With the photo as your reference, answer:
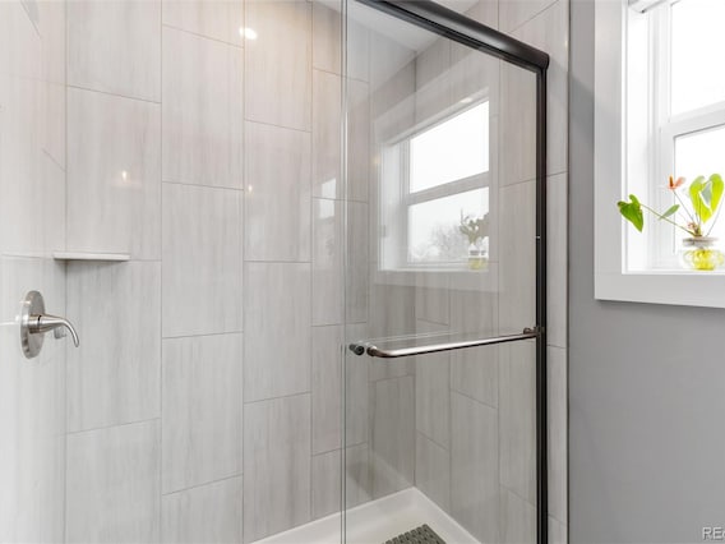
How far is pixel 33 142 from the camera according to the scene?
0.89 m

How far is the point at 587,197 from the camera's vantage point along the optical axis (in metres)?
1.10

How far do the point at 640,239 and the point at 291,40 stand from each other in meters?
1.51

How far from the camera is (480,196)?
110 cm

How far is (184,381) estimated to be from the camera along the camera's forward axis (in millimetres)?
1437

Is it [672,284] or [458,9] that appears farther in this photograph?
[458,9]

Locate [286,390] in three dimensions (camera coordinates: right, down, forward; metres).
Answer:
(-0.32, 0.50, 1.61)

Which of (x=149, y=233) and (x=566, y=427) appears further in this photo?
(x=149, y=233)

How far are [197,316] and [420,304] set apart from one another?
2.95 ft

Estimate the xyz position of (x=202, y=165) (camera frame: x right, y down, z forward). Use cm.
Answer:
(-60, -40, 146)

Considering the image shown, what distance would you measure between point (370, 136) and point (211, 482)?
1387 mm

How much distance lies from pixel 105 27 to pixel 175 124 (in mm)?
355

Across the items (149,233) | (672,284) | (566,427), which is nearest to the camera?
(672,284)

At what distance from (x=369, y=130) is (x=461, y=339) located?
0.62 metres

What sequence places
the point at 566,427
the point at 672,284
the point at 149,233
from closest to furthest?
the point at 672,284
the point at 566,427
the point at 149,233

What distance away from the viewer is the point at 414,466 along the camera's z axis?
3.36 ft

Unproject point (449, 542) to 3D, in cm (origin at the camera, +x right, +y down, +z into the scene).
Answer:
(25, 78, 108)

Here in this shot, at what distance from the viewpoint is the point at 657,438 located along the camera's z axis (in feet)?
3.11

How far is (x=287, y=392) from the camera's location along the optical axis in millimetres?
1617

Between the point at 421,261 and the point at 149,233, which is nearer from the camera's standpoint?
the point at 421,261

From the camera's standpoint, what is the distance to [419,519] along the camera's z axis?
1.03m

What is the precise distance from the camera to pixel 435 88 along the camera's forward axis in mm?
1026

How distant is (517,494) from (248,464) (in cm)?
101
